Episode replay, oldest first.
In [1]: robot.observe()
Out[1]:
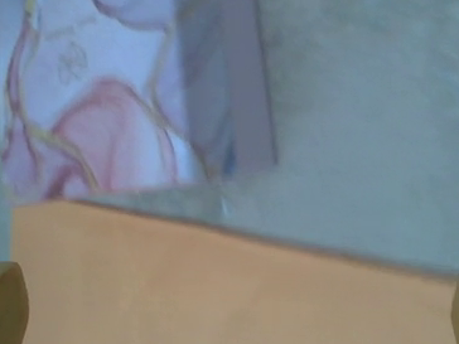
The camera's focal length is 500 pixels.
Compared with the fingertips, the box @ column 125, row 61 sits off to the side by 5.4 centimeters to the left.
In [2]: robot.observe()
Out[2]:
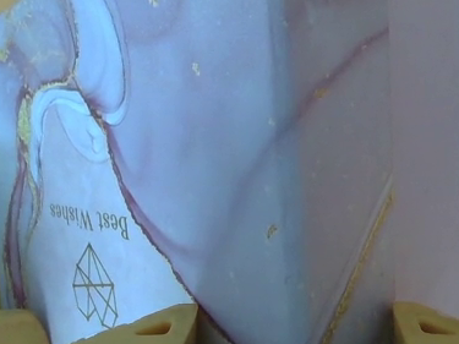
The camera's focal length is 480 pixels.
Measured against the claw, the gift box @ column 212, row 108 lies left.
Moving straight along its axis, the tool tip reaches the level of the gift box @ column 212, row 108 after 0.8 centimeters.
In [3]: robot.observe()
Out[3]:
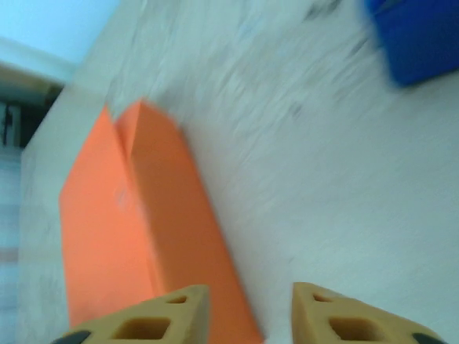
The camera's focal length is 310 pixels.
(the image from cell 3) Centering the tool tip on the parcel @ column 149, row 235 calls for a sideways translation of 6.9 centimeters to the left.
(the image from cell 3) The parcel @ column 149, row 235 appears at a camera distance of 20.8 centimeters.
